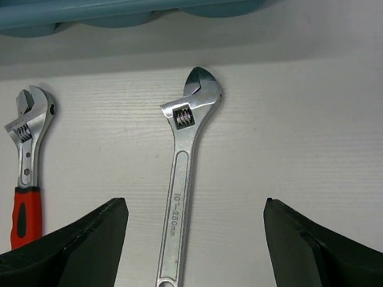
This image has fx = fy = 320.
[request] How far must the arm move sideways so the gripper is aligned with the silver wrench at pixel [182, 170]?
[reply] 1.2 cm left
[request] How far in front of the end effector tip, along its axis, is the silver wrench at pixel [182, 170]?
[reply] 12.7 cm
